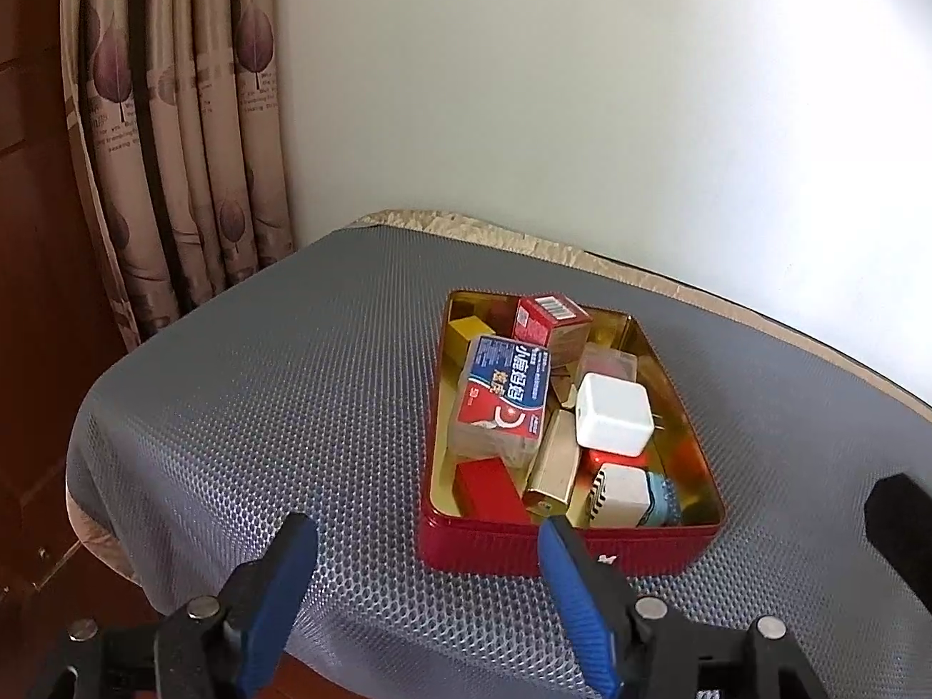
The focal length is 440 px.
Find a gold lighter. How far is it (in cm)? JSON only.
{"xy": [551, 467], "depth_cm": 27.6}
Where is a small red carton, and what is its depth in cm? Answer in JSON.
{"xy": [551, 320], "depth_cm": 32.9}
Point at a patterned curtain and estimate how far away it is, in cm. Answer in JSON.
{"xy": [185, 146], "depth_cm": 61.5}
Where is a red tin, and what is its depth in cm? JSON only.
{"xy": [500, 548], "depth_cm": 22.2}
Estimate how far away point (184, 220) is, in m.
0.68
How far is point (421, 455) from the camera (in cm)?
31.4
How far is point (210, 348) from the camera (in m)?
0.41
